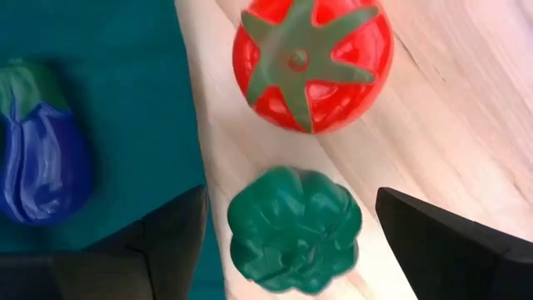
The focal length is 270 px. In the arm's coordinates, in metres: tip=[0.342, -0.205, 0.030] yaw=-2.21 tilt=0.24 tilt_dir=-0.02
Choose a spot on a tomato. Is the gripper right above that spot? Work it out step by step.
Tomato: at (310, 62)
Spot straight below the gripper: (290, 199)
Error right in the picture: about 0.007 m
Error up in the picture: about 0.050 m
Picture right, in the arm's axes = (cos(yaw), sin(yaw)) = (cos(-2.21), sin(-2.21)) = (-0.597, -0.803)
Picture up, in the arm's axes = (-sin(yaw), cos(yaw)) = (0.803, -0.597)
Move = error right * picture right + error up * picture up = 0.007 * (-0.597, -0.803) + 0.050 * (0.803, -0.597) = (0.036, -0.035) m
New position = tip + move = (0.342, -0.205) + (0.036, -0.035) = (0.378, -0.240) m
Length of the move = sqrt(0.036^2 + (-0.035)^2) = 0.050 m
Lined up (within 0.02 m)? 0.050 >= 0.02, so no
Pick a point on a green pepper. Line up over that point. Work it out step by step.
Green pepper: at (293, 229)
Spot straight below the gripper: (290, 199)
Error right in the picture: about 0.003 m
Error up in the picture: about -0.004 m
Picture right, in the arm's axes = (cos(yaw), sin(yaw)) = (cos(-2.21), sin(-2.21)) = (-0.597, -0.803)
Picture up, in the arm's axes = (-sin(yaw), cos(yaw)) = (0.803, -0.597)
Move = error right * picture right + error up * picture up = 0.003 * (-0.597, -0.803) + (-0.004) * (0.803, -0.597) = (-0.005, 0.000) m
New position = tip + move = (0.342, -0.205) + (-0.005, 0.000) = (0.337, -0.205) m
Length of the move = sqrt((-0.005)^2 + 0.000^2) = 0.005 m
Lined up already (within 0.02 m)? 0.005 < 0.02, so yes
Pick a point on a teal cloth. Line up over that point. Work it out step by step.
Teal cloth: at (101, 67)
Spot straight below the gripper: (290, 199)
Error right in the picture: about -0.093 m
Error up in the picture: about 0.056 m
Picture right, in the arm's axes = (cos(yaw), sin(yaw)) = (cos(-2.21), sin(-2.21)) = (-0.597, -0.803)
Picture up, in the arm's axes = (-sin(yaw), cos(yaw)) = (0.803, -0.597)
Move = error right * picture right + error up * picture up = -0.093 * (-0.597, -0.803) + 0.056 * (0.803, -0.597) = (0.100, 0.041) m
New position = tip + move = (0.342, -0.205) + (0.100, 0.041) = (0.442, -0.164) m
Length of the move = sqrt(0.100^2 + 0.041^2) = 0.108 m
Lined up already (within 0.02 m)? 0.108 >= 0.02, so no
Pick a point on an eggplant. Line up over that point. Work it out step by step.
Eggplant: at (37, 158)
Spot straight below the gripper: (290, 199)
Error right in the picture: about -0.112 m
Error up in the picture: about 0.014 m
Picture right, in the arm's axes = (cos(yaw), sin(yaw)) = (cos(-2.21), sin(-2.21)) = (-0.597, -0.803)
Picture up, in the arm's axes = (-sin(yaw), cos(yaw)) = (0.803, -0.597)
Move = error right * picture right + error up * picture up = -0.112 * (-0.597, -0.803) + 0.014 * (0.803, -0.597) = (0.078, 0.082) m
New position = tip + move = (0.342, -0.205) + (0.078, 0.082) = (0.420, -0.123) m
Length of the move = sqrt(0.078^2 + 0.082^2) = 0.113 m
Lined up already (within 0.02 m)? 0.113 >= 0.02, so no
